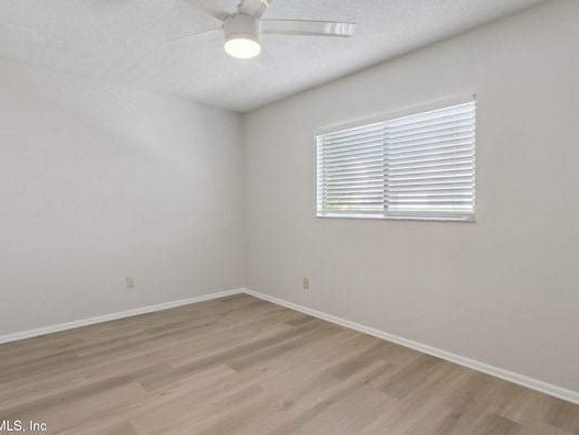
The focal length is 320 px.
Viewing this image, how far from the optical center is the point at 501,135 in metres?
2.29

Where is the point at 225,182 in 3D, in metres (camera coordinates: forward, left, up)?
(4.33, 0.88, 0.47)

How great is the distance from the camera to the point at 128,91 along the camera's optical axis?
3442mm

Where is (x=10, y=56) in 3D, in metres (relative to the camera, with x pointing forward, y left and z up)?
(2.69, 2.43, 1.40)

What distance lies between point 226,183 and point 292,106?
1.35m

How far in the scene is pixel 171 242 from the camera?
150 inches

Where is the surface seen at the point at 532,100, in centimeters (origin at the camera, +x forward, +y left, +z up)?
(217, -158, 76)

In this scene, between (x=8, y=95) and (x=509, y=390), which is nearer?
(x=509, y=390)

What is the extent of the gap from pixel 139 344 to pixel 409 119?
3031 mm

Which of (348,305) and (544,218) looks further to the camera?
(348,305)

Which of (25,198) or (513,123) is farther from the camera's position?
(25,198)

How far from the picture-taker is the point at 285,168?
3.91m

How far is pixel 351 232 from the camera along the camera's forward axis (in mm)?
3225

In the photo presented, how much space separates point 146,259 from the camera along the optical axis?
362 centimetres

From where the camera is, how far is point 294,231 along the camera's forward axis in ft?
12.6

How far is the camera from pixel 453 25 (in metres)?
2.35

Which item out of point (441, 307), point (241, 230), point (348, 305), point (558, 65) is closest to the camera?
point (558, 65)

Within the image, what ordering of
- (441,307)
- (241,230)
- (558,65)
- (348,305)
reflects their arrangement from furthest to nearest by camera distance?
(241,230)
(348,305)
(441,307)
(558,65)

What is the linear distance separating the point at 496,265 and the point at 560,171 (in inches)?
27.9

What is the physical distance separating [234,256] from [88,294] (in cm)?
179

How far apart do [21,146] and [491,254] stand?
13.1 feet

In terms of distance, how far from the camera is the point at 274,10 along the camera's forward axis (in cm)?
212

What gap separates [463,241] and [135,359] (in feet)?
8.78
